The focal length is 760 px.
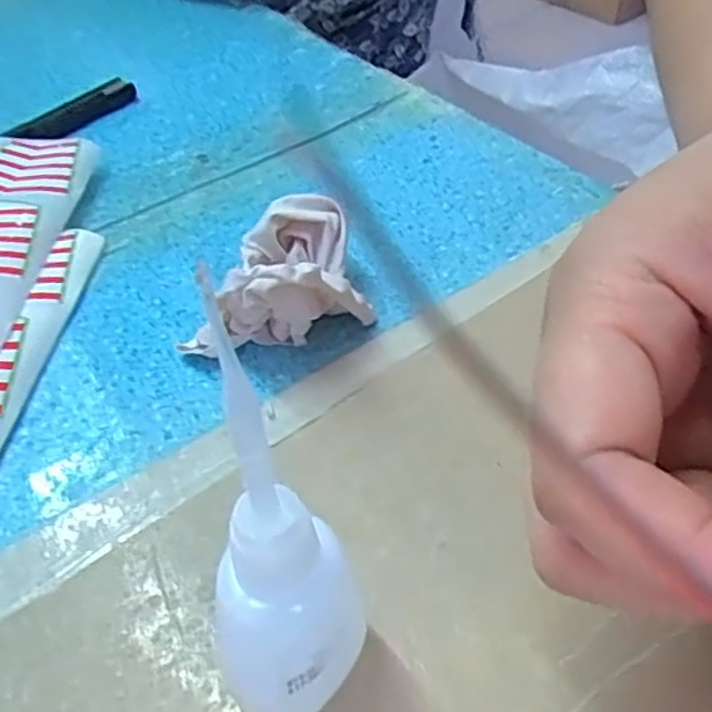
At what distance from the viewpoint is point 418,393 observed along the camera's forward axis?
241 millimetres

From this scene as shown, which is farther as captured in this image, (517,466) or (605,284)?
(517,466)

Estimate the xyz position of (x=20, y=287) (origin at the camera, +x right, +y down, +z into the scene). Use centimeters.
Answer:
(-12.0, -2.5, 27.2)

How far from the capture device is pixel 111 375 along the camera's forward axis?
0.834 feet

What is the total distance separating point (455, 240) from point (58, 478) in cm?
16.8

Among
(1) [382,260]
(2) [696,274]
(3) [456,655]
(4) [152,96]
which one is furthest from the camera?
(4) [152,96]

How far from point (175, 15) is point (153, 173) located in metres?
0.20

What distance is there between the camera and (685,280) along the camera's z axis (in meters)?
0.13

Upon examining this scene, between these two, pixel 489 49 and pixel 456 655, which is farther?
pixel 489 49

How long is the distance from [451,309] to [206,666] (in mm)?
144

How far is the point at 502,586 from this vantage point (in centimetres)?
19.3

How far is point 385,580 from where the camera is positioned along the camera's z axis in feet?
0.65

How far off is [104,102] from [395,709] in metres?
0.33

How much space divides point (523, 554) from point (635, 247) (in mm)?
97

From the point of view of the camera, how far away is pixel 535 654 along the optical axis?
0.18 metres

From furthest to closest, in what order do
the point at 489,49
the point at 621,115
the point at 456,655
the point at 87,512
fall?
1. the point at 489,49
2. the point at 621,115
3. the point at 87,512
4. the point at 456,655

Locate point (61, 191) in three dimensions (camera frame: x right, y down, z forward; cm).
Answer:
(-12.2, -6.8, 31.4)

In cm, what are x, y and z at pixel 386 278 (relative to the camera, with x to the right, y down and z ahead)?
(1.1, -2.9, 28.3)

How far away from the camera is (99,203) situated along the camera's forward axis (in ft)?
1.07

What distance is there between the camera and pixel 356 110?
1.217ft

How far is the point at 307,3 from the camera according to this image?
0.64 m

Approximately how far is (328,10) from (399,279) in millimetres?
451
